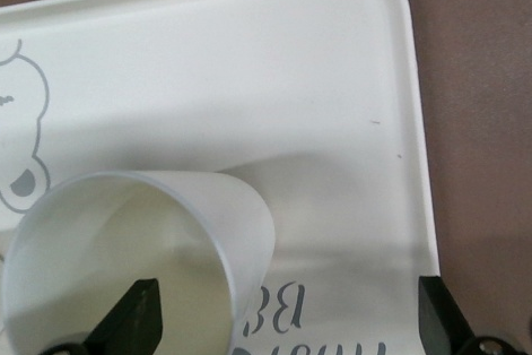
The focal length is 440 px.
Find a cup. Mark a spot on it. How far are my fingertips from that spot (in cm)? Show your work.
Where the fingertips would meet: at (289, 284), depth ≈ 16.4 cm
Cup: at (62, 261), depth ≈ 16.0 cm
Ahead = object depth - fingertip depth = 16.0 - 16.4 = -0.4 cm
Right of the fingertips ≈ -8.4 cm
Down from the fingertips ≈ -0.9 cm
Total distance = √(ahead² + right² + down²) = √((-0.4)² + (-8.4)² + (-0.9)²) = 8.5 cm
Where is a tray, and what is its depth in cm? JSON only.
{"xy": [266, 72], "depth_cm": 20.6}
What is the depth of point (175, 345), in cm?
17.1
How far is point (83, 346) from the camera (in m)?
0.109
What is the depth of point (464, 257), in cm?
19.5
